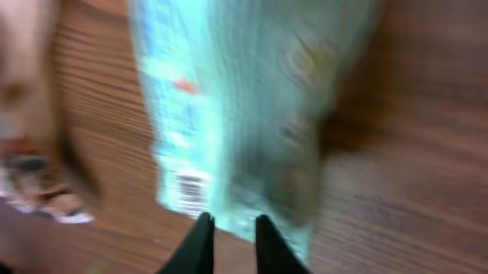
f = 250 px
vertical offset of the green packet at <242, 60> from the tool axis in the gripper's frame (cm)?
up by 5.7cm
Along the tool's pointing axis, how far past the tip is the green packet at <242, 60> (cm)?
roughly 3.2cm
